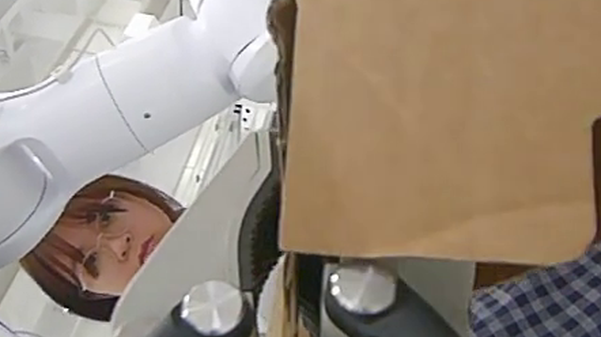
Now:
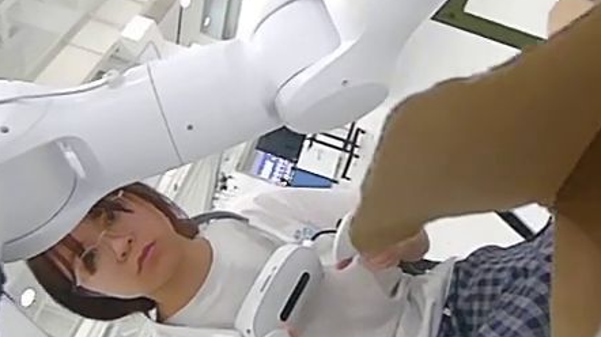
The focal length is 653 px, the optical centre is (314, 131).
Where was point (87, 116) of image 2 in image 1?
[39, 116]
